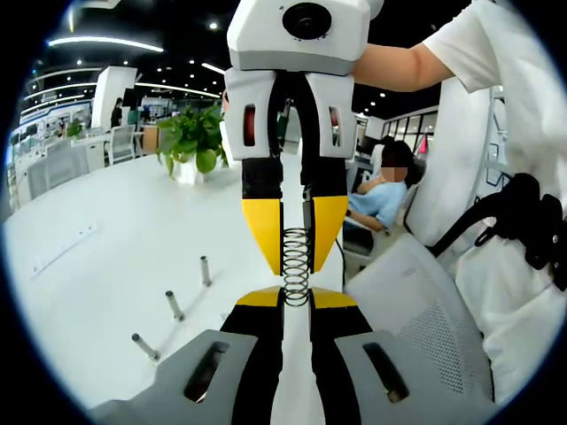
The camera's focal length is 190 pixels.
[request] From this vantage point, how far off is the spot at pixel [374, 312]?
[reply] Roughly 0.238 m.
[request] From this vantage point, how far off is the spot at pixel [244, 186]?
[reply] Roughly 0.096 m.
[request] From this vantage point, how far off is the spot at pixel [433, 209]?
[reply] Roughly 2.103 m.
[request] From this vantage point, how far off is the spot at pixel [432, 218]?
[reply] Roughly 2.099 m.
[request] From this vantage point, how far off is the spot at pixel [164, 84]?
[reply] Roughly 4.128 m.
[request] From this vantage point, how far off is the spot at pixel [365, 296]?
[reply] Roughly 0.276 m.
